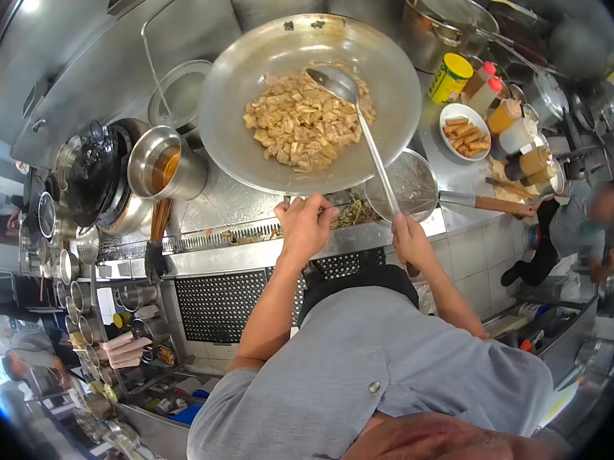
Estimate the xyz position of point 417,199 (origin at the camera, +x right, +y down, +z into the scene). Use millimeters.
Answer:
(348, -90, 681)

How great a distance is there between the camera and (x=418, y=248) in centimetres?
41.4

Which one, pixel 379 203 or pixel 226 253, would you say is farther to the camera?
pixel 226 253

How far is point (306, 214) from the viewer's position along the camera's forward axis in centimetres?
39.0

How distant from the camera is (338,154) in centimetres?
57.8

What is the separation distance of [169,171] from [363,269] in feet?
3.545

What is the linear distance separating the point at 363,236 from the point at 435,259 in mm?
272

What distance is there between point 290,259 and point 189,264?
517mm

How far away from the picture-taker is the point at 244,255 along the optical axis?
700mm

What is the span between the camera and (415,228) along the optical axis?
430mm

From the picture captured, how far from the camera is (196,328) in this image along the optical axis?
146.8cm

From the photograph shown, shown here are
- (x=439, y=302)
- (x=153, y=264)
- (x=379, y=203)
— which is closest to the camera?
(x=439, y=302)

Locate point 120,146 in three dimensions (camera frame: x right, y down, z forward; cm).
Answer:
(-73.0, -30.5, 66.2)

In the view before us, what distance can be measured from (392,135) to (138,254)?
1.035 m

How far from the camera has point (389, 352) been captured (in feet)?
0.740

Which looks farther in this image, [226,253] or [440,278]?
[226,253]

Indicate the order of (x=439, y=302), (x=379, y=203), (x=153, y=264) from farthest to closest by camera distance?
(x=153, y=264) > (x=379, y=203) > (x=439, y=302)

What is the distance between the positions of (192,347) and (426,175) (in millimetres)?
1838

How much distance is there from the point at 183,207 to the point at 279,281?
1.955 ft

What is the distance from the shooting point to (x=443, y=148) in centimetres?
62.6

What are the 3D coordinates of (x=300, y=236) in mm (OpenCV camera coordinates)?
(-11, 11, 390)

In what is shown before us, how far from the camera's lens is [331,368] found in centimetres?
22.3

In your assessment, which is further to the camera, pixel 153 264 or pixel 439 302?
pixel 153 264
